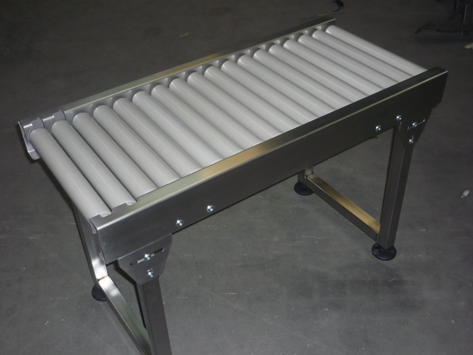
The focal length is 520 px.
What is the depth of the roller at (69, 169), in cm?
114.1
